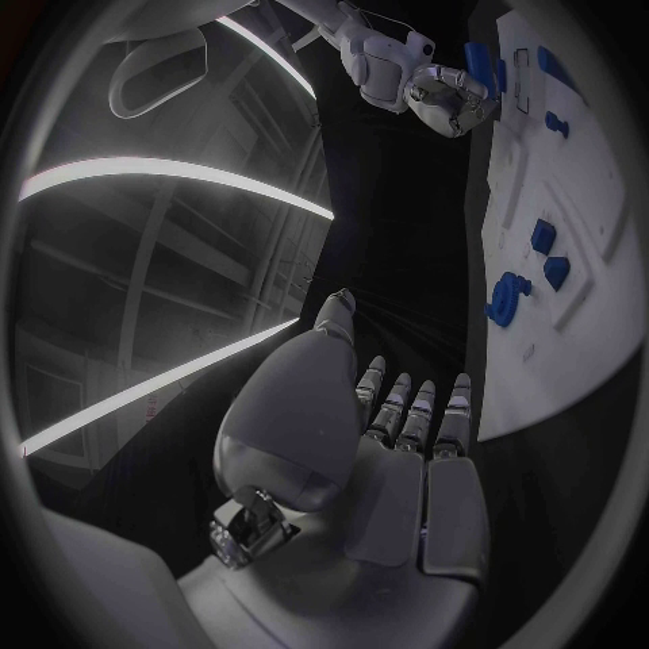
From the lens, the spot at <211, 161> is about 5.7 ft away.
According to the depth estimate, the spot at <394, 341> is 3.7 ft from the camera.
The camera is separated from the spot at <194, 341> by 7.0 ft.
